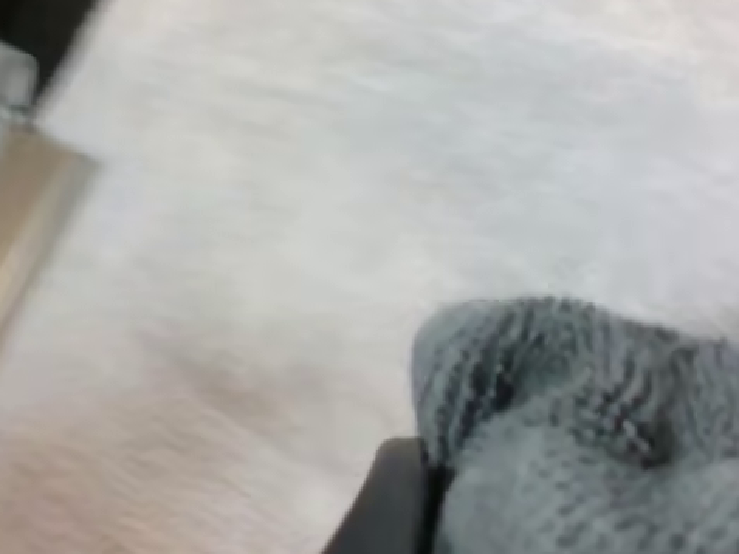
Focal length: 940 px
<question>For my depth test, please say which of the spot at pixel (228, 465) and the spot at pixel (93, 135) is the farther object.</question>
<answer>The spot at pixel (93, 135)</answer>
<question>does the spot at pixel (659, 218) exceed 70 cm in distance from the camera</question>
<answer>No</answer>
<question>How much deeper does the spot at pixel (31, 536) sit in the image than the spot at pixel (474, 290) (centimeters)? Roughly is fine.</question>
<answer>8 cm</answer>
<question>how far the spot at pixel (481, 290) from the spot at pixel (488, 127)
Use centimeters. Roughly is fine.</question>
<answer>7 cm</answer>
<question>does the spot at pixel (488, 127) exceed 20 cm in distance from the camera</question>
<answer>Yes</answer>
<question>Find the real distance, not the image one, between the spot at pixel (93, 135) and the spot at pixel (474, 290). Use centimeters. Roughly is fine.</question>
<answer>27 cm</answer>
